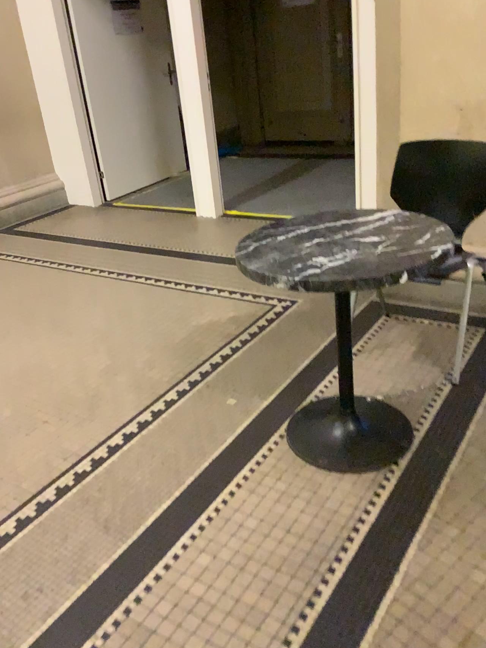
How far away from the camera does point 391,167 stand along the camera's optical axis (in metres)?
3.04

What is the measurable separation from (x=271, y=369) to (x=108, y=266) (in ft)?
5.83

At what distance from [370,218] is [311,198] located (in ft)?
9.83

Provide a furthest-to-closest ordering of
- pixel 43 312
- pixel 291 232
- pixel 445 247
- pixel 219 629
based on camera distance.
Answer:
pixel 43 312 → pixel 291 232 → pixel 445 247 → pixel 219 629

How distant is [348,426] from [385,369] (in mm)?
425

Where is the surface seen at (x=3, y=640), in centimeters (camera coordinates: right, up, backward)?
(-59, -78, -151)

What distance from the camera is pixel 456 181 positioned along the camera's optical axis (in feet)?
8.08

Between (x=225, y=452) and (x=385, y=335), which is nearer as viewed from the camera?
(x=225, y=452)

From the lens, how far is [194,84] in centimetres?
446

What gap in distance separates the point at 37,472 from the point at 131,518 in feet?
1.47

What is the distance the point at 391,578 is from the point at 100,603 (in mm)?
752

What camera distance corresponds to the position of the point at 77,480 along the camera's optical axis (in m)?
2.04

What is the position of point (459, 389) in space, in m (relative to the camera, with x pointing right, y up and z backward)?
(0.82, -0.25, -2.30)

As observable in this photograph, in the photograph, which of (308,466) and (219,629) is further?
(308,466)

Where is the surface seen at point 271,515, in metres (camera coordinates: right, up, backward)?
(0.08, -0.57, -1.81)

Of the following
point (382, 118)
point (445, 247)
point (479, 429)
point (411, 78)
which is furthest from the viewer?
point (382, 118)

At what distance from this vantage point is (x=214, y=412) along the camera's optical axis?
91.5 inches

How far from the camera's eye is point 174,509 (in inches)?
73.6

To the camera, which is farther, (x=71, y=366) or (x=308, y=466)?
(x=71, y=366)

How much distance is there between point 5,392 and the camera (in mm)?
2616

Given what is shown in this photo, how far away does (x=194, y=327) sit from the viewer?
299 cm

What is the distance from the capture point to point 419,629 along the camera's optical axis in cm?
143

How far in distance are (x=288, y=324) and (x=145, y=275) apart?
3.87ft
